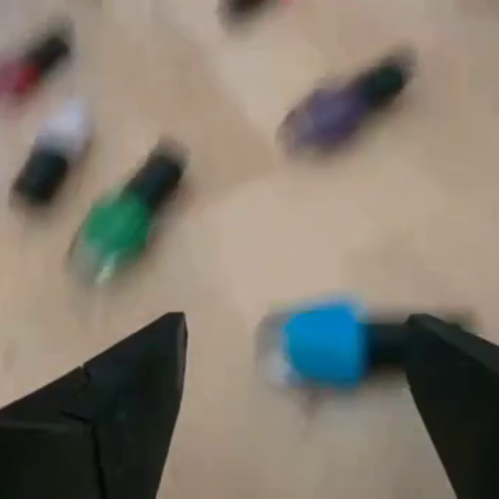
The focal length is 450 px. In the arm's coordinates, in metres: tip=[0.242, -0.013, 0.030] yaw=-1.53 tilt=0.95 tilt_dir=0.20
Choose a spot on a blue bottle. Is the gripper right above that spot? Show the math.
Blue bottle: at (326, 341)
Spot straight below the gripper: (304, 365)
Offset right in the image ~ 0.007 m
Offset up in the image ~ 0.006 m
Image right, in the arm's axes = (cos(yaw), sin(yaw)) = (cos(-1.53), sin(-1.53)) = (0.041, -0.999)
Image up, in the arm's axes = (-sin(yaw), cos(yaw)) = (0.999, 0.041)
Move = offset right * image right + offset up * image up = 0.007 * (0.041, -0.999) + 0.006 * (0.999, 0.041) = (0.006, -0.007) m
Goal = tip + move = (0.242, -0.013) + (0.006, -0.007) = (0.248, -0.020) m
Distance to move = sqrt(0.006**2 + (-0.007)**2) = 0.009 m
Lined up (within 0.02 m)? 0.009 < 0.02, so yes
